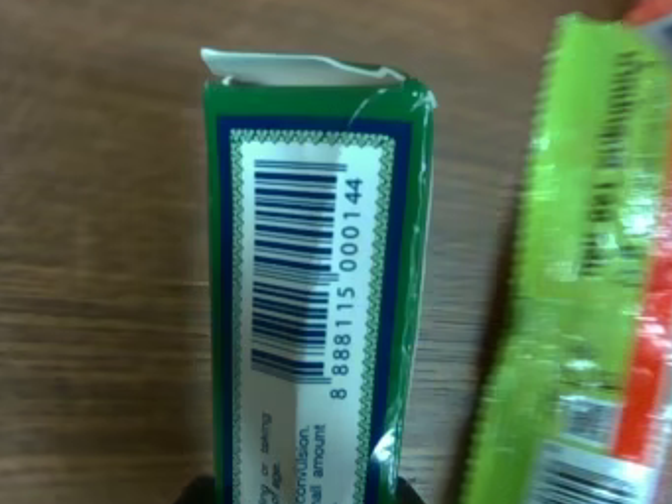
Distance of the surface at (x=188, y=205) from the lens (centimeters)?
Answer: 11.4
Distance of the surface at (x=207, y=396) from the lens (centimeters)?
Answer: 12.0
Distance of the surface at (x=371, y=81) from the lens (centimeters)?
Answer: 6.4
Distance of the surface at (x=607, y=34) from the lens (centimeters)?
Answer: 15.5
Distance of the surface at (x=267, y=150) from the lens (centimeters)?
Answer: 6.5
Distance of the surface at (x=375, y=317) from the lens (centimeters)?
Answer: 6.9
